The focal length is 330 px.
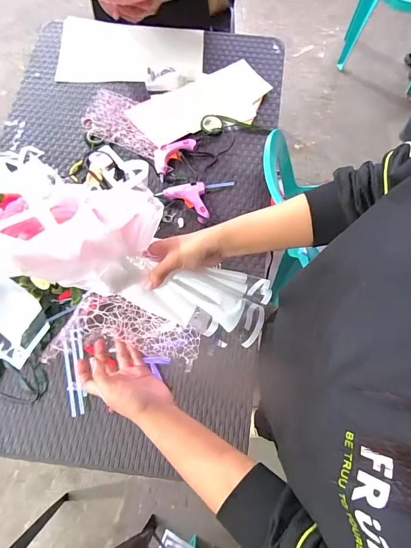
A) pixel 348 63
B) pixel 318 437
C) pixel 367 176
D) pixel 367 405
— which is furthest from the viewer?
pixel 348 63

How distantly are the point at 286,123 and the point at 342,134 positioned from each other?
30.2 cm

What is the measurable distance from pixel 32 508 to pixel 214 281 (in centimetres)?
135.5

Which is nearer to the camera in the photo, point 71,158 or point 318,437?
point 318,437

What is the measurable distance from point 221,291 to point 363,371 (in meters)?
0.26

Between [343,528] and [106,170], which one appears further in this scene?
[106,170]

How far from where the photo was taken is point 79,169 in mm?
886

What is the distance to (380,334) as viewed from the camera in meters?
0.21

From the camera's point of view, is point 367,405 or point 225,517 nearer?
point 367,405

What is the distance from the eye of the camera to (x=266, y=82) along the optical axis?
942 millimetres

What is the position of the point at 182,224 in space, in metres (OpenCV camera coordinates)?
(-0.054, -0.118, 0.820)

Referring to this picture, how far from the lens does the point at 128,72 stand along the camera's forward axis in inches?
39.31

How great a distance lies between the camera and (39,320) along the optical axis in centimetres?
73.1

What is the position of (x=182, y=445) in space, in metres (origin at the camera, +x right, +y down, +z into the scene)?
(-0.026, 0.201, 0.377)

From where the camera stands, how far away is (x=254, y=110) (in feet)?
3.01

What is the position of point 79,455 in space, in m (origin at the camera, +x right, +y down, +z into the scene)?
(-0.249, 0.360, 0.651)

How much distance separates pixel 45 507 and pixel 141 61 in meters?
1.57

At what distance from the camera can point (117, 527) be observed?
1.21 m

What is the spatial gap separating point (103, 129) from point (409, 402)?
3.090 ft

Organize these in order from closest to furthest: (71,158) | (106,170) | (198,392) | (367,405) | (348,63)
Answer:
(367,405) → (198,392) → (106,170) → (71,158) → (348,63)

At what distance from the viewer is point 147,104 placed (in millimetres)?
950

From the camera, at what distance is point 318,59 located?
197.1 centimetres

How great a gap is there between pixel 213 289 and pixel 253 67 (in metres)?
0.81
